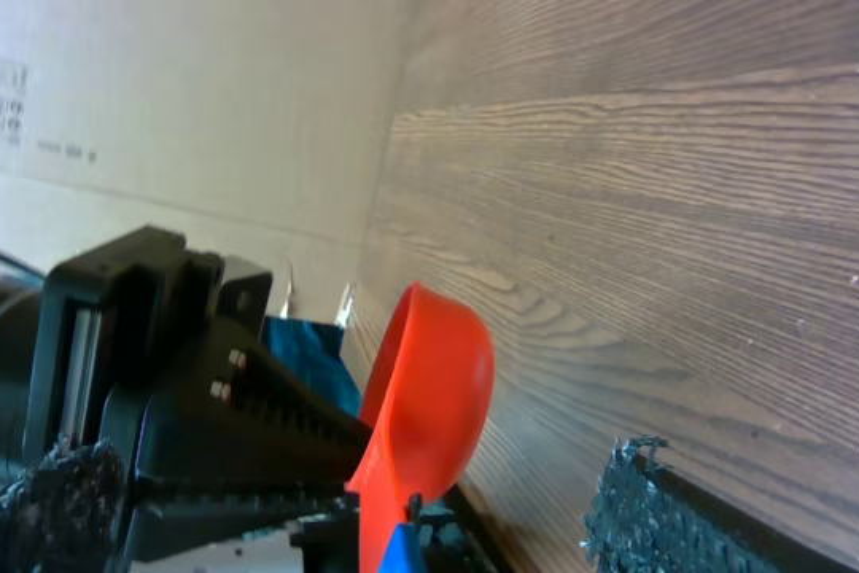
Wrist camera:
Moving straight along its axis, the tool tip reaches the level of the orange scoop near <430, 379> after 36mm.
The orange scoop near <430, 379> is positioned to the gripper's right.
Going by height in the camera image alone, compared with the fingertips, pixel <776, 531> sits lower.
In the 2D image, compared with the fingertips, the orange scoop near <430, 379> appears higher.
